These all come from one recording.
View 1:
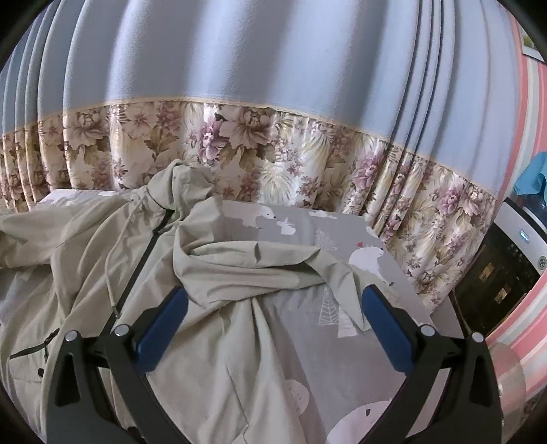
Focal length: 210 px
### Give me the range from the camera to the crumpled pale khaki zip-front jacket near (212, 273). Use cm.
26.0

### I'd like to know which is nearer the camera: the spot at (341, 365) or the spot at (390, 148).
spot at (341, 365)

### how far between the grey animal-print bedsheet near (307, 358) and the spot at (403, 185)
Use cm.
60.8

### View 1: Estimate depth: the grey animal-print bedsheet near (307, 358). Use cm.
22.6

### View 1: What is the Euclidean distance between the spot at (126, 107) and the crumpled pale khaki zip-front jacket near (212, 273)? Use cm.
44.7

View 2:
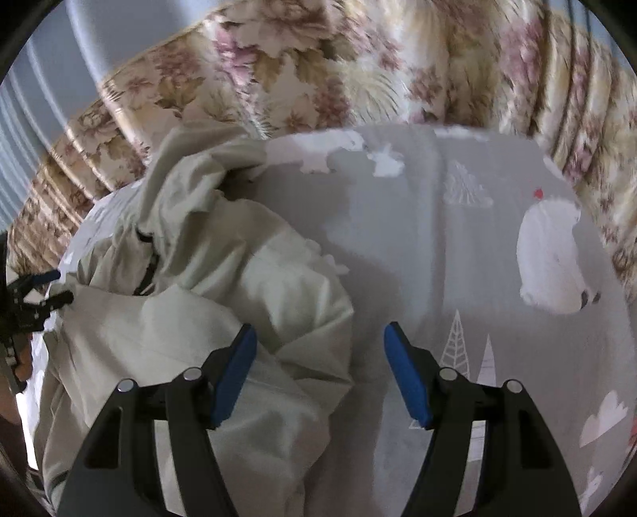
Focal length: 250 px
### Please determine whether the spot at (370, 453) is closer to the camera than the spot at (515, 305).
yep

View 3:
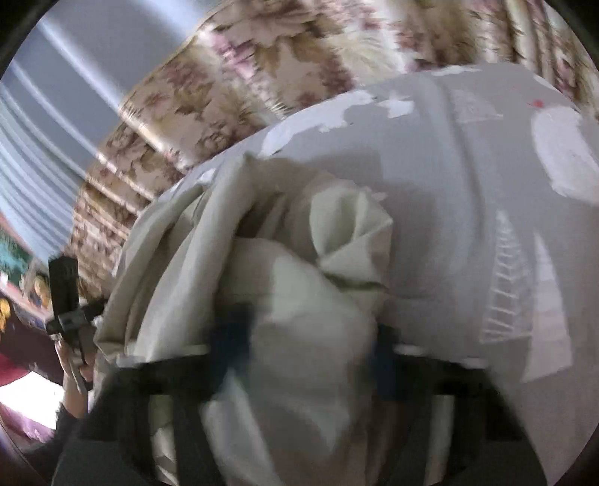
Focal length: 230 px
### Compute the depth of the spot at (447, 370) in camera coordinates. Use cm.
6.1

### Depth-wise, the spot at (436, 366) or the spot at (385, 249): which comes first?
spot at (436, 366)

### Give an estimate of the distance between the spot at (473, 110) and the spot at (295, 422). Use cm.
27.0

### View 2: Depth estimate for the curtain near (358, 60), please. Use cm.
27.6

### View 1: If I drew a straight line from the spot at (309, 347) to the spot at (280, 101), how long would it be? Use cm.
53.1

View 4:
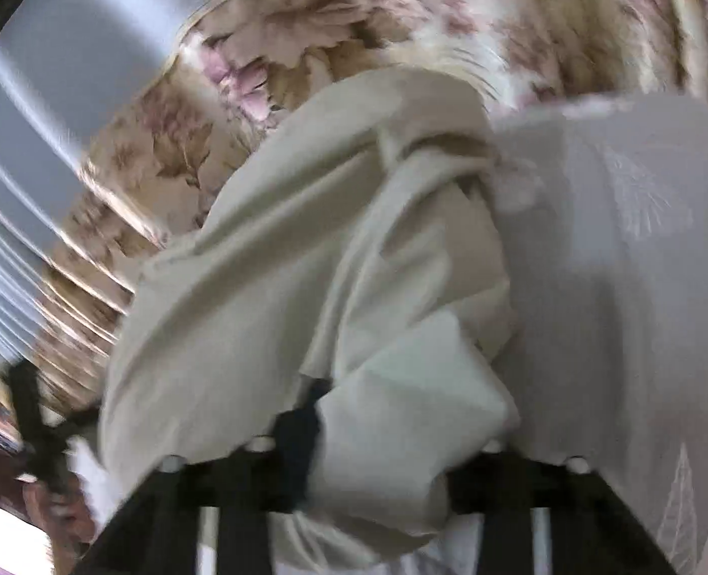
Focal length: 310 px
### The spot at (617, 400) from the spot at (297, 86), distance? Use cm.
35.0

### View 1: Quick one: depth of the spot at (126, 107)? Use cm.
35.2

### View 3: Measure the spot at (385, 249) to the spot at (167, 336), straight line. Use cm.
11.2

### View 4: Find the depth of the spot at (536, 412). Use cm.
9.3

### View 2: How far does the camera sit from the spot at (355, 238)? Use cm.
18.9

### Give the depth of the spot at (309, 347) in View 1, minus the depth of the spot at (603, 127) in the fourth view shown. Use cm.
9.3

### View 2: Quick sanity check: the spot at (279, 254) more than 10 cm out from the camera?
yep

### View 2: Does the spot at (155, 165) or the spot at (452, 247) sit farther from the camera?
spot at (155, 165)

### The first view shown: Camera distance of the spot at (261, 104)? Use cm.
47.7

